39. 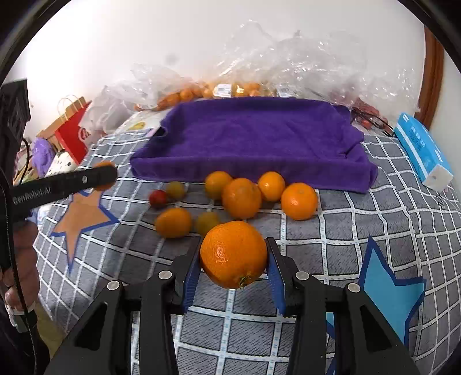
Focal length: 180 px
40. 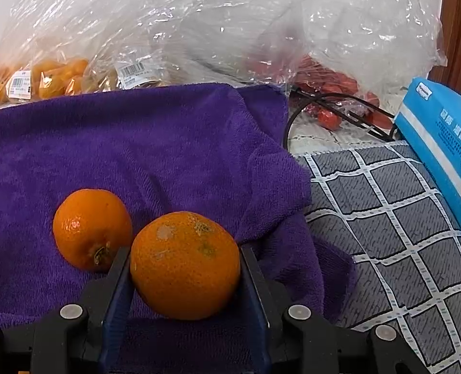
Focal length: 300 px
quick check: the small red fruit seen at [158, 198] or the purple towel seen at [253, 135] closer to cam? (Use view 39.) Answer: the small red fruit
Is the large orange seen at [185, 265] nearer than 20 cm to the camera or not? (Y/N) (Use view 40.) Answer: Y
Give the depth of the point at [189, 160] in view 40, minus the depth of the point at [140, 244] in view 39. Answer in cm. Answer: 4.5 cm
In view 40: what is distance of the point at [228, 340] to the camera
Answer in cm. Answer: 10.4 cm
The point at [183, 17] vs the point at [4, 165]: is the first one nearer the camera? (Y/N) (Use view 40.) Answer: N
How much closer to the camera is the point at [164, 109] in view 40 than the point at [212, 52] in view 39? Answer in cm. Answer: 14.7 cm
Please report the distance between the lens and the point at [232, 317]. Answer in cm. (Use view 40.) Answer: 10.5 cm
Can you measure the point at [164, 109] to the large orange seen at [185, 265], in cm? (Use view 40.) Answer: 18.6 cm
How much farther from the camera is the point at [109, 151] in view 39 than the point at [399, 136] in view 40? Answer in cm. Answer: 7.8 cm
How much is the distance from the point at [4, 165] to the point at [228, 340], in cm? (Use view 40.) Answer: 23.2 cm
